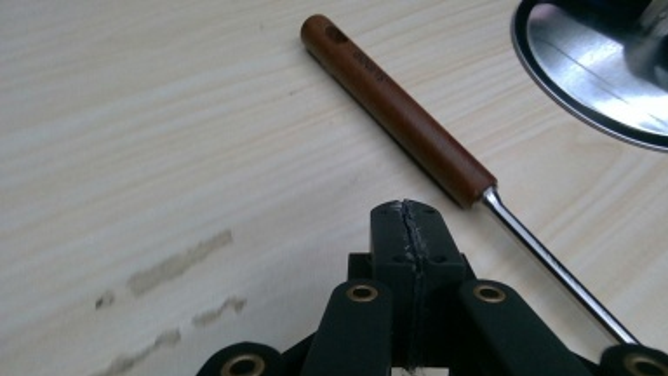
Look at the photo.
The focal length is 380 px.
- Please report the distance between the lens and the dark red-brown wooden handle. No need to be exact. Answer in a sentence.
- Measured from the camera, the dark red-brown wooden handle is 16 cm away.
